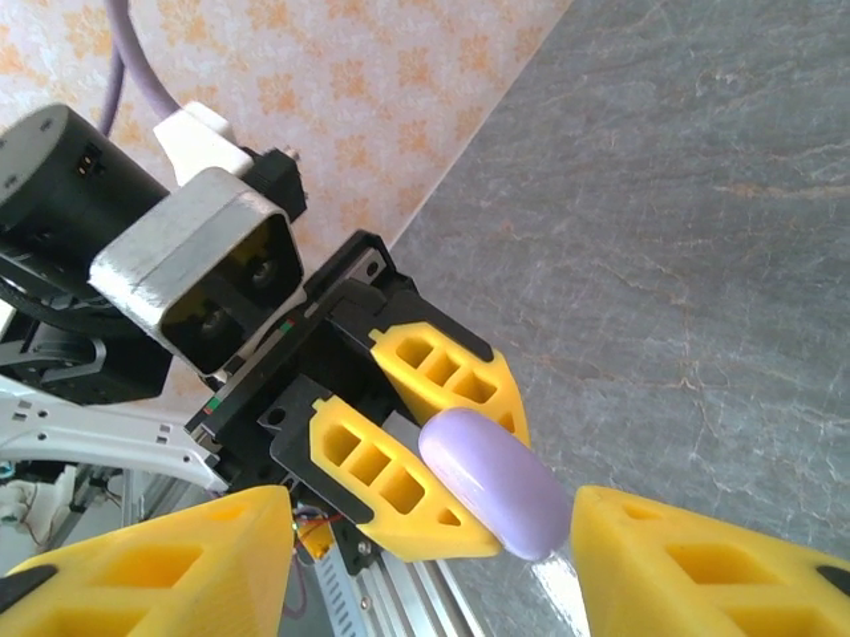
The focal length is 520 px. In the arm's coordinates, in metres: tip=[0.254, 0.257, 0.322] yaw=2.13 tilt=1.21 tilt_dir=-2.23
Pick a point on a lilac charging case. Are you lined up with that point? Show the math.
Lilac charging case: pixel (494, 479)
Where the gripper would land if it went straight down: (812, 621)
Error right in the picture ≈ -0.014 m
Error up in the picture ≈ 0.018 m
Picture right, in the arm's axes = (cos(yaw), sin(yaw)) = (cos(2.13), sin(2.13)) = (-0.531, 0.848)
Picture up, in the arm's axes = (-sin(yaw), cos(yaw)) = (-0.848, -0.531)
Move = error right × picture right + error up × picture up = -0.014 × (-0.531, 0.848) + 0.018 × (-0.848, -0.531) = (-0.008, -0.021) m
Target = tip + move = (0.254, 0.257) + (-0.008, -0.021) = (0.246, 0.236) m
Length of the move = √((-0.008)² + (-0.021)²) = 0.022 m
Lined up (within 0.02 m)? 0.022 ≥ 0.02, so no
